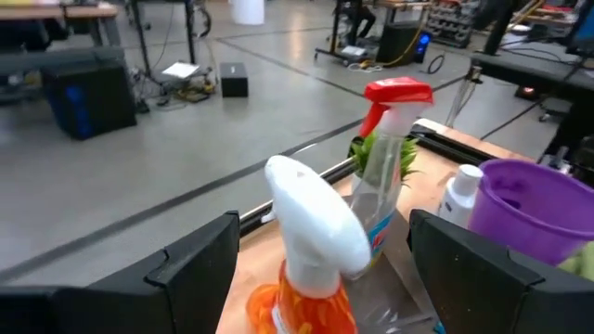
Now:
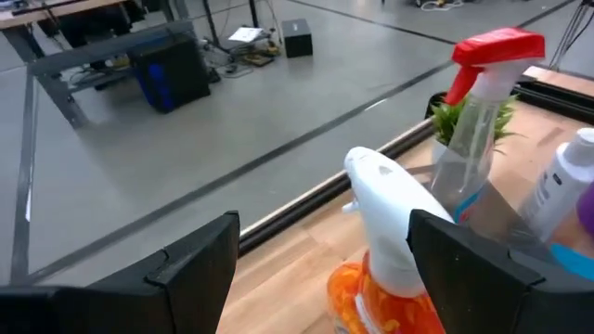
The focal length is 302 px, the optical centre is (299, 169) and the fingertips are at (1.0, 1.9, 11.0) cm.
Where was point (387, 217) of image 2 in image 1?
[302, 218]
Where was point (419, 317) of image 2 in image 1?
[331, 319]
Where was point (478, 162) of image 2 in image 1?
[387, 191]
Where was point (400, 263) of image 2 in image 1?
[314, 259]
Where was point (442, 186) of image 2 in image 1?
[358, 212]
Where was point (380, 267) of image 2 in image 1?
[294, 268]
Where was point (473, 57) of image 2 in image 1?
[380, 96]
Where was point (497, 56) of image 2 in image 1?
[399, 97]
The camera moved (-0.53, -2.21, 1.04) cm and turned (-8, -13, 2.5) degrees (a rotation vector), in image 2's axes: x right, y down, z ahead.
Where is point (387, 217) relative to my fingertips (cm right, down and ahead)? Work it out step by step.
Match in image 1: (302, 218)
Lens distortion: small
With the camera's turn undone = (302, 218) rotated by (8, 13, -2.5) degrees = (373, 174)
Disparity in y = 174 - 217 = -43 px
Pixels from centre = 174 - 169 = 5 px
Depth = (focal length * move down - pixels from centre * move ahead) / disparity = (302 * (-2.21) - 5 * 1.04) / (-43) = (-667.42 - 5.2) / (-43) = -672.62 / (-43) = 15.6 cm
Right of the camera = (x - centre x) * depth / focal length = (387 - 299) * 15.6 / 302 = 4.5 cm
Down from the camera = (y - centre y) * depth / focal length = (217 - 169) * 15.6 / 302 = 2.5 cm
Offset = (right, down, depth) - fingertips = (4.5, 2.5, 15.6) - (1.0, 1.9, 11.0) = (3.5, 0.6, 4.6) cm
Between the fingers? no
